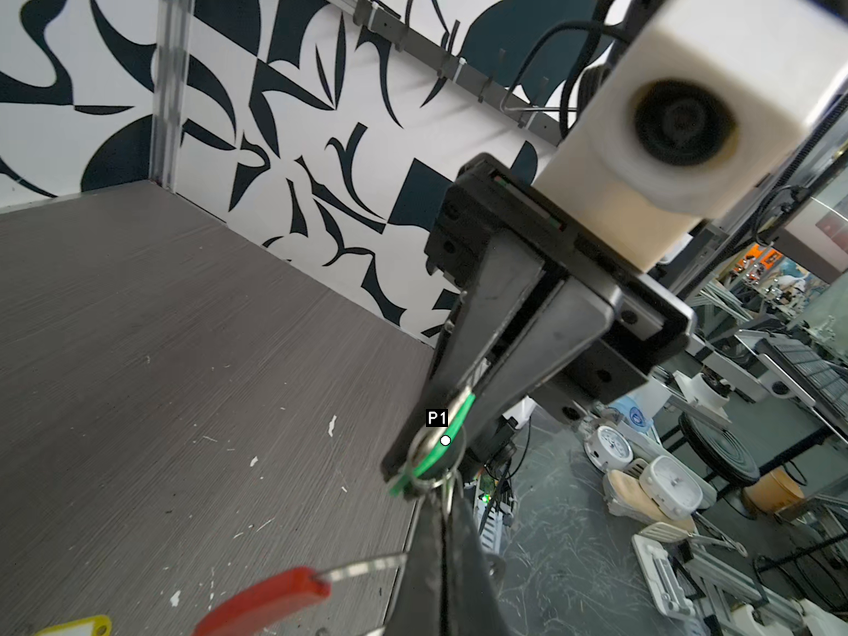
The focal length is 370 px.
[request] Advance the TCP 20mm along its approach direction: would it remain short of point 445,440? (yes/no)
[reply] No
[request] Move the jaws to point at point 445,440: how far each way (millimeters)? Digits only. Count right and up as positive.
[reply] (+2, +18)
